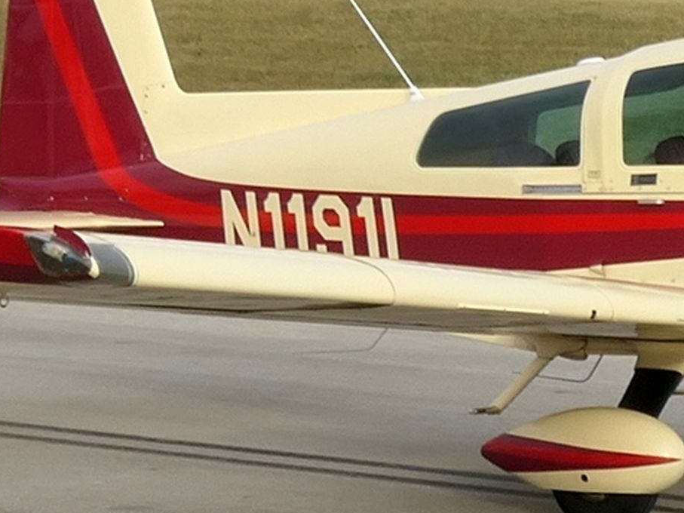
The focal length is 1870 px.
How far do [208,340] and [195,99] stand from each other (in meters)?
2.84

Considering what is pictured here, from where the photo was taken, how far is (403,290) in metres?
5.66

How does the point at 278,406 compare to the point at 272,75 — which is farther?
the point at 272,75

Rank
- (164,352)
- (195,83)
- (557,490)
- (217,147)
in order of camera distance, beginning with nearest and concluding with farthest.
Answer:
1. (557,490)
2. (217,147)
3. (164,352)
4. (195,83)

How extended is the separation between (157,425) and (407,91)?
1.98m

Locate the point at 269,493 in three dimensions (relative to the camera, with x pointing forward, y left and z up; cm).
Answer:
(730, 28, -92)

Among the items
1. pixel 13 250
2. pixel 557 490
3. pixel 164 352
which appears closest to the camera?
pixel 13 250

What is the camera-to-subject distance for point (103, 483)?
745 centimetres

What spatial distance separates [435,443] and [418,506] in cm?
123

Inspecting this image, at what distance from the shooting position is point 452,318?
6.09 metres

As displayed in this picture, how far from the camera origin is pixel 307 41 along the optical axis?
35.0 meters

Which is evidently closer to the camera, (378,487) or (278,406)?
(378,487)

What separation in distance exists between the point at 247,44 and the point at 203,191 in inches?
1070

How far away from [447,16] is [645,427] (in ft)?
102

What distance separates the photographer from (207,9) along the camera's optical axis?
3832cm

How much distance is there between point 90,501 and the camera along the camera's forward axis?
23.3ft

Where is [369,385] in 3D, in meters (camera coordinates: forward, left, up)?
(9.75, -0.14, -0.67)

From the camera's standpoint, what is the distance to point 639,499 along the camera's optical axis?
6.57m

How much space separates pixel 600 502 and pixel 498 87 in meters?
1.79

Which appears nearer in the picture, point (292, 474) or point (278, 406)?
point (292, 474)

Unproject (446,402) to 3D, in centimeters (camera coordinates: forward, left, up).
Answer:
(926, -52, -72)

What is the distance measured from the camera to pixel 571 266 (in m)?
7.03

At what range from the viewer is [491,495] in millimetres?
7252
